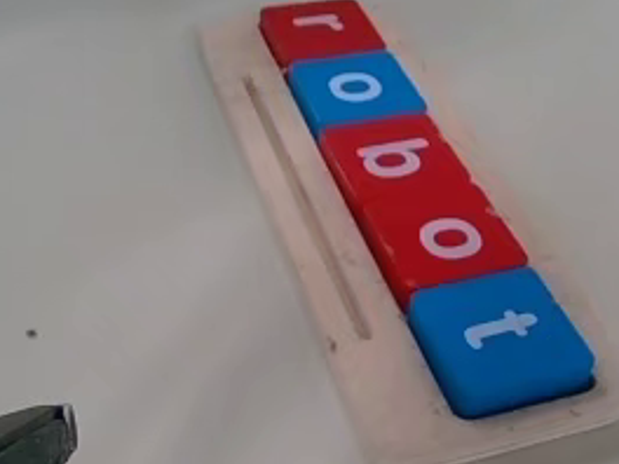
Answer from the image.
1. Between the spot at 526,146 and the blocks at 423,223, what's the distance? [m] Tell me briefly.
roughly 0.043 metres
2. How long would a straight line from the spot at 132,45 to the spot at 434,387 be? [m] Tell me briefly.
About 0.155 metres, straight-line.
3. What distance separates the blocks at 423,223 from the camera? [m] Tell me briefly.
The depth is 0.221 metres.
